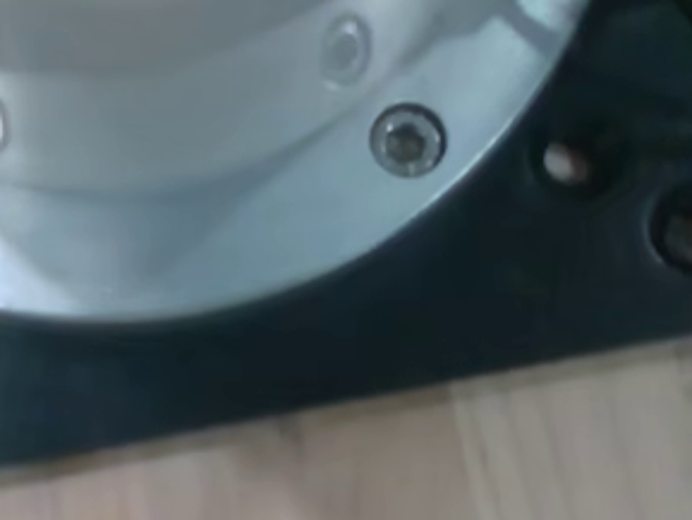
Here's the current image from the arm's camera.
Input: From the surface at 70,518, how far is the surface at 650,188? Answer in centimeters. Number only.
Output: 8.1
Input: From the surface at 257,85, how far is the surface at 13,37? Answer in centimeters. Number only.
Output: 2.9
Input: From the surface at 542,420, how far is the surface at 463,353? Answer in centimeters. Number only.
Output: 1.3
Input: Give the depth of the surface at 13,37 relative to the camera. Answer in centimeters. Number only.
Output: 12.6
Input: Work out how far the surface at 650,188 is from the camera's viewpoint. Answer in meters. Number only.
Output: 0.182
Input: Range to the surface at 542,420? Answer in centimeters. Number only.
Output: 18.0
